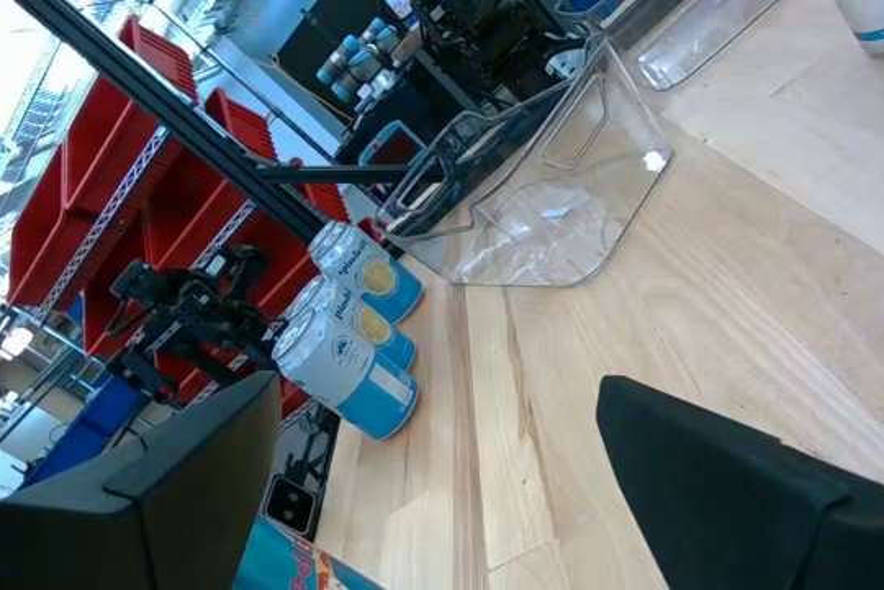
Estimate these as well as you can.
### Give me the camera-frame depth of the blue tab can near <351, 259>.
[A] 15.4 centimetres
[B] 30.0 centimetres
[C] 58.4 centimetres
C

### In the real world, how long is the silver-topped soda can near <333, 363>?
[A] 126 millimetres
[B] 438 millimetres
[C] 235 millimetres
A

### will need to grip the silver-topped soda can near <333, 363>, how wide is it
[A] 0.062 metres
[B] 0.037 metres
A

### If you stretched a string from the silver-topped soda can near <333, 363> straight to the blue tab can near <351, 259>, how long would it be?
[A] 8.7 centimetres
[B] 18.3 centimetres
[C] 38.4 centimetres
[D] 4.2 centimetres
B

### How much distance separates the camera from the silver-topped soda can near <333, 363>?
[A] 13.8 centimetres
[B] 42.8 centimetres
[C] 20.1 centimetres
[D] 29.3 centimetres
B

